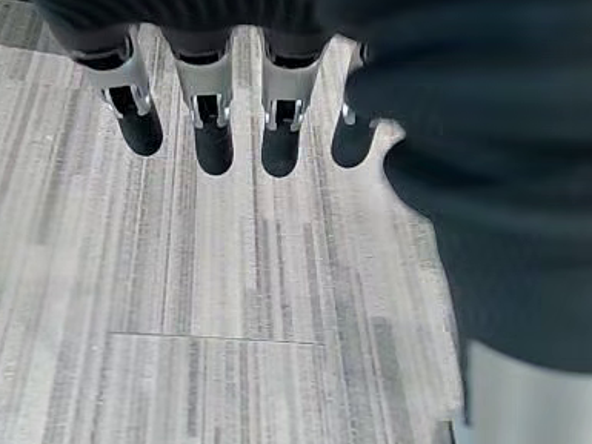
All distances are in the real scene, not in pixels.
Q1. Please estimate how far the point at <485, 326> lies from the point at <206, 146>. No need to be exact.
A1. 5 in

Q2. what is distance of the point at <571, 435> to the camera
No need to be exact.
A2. 3 in

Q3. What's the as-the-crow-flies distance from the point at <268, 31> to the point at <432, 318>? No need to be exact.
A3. 28 in

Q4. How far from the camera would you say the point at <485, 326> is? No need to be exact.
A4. 3 in

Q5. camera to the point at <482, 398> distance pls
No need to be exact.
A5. 3 in

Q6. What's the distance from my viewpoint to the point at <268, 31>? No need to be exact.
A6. 4 in

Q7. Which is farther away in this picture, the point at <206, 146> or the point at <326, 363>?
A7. the point at <326, 363>

